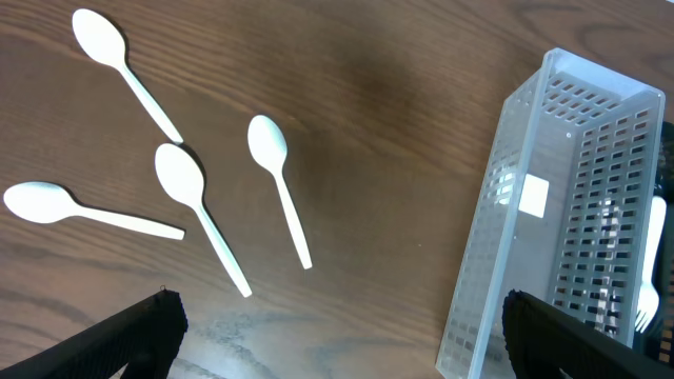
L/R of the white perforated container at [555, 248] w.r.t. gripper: Right
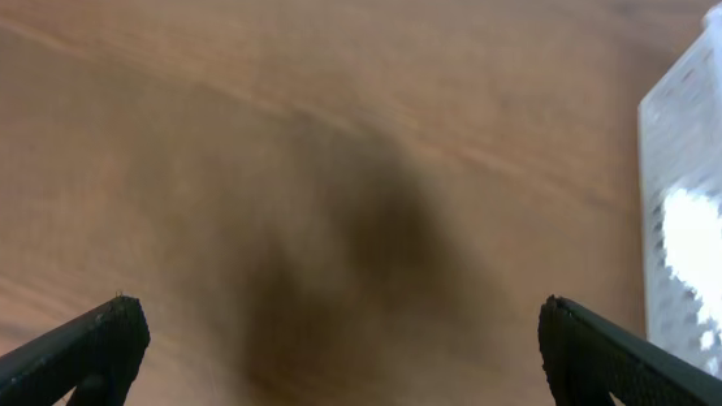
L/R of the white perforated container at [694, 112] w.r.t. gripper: Right
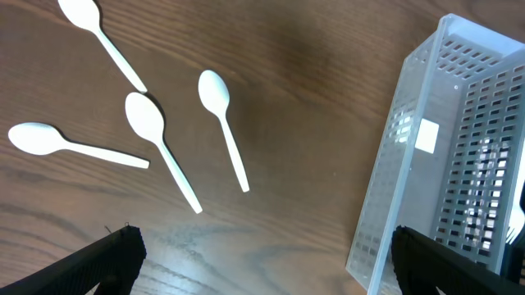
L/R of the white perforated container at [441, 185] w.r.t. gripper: Right
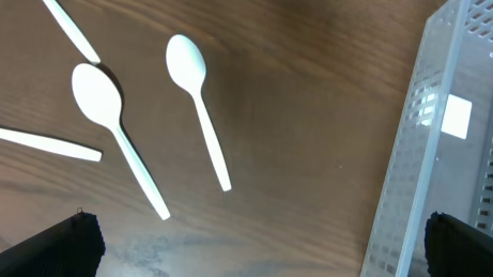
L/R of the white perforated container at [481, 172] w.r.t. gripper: Right
